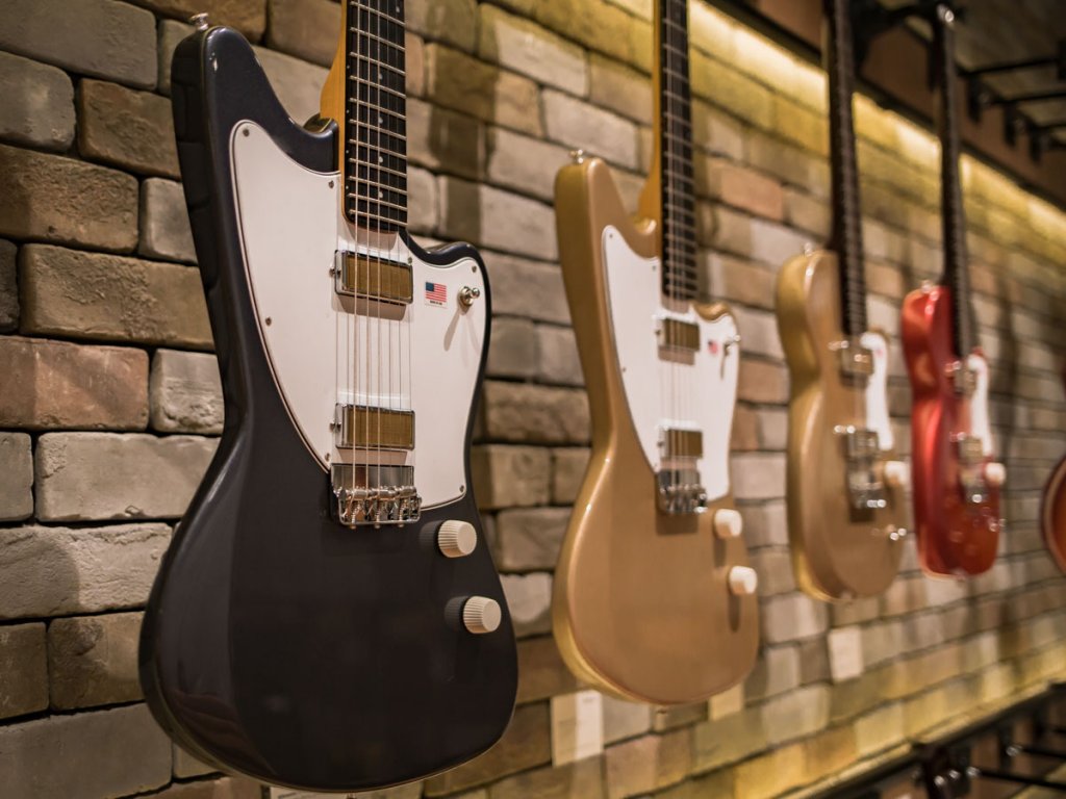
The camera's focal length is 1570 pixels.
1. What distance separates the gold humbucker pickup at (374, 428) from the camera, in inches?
approximately 40.5 in
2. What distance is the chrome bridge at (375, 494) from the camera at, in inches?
approximately 40.0 in
